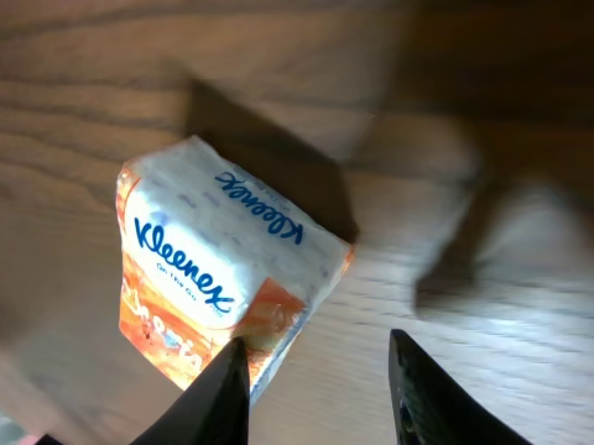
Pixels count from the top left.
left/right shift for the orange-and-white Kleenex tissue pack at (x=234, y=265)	0.015m to the left
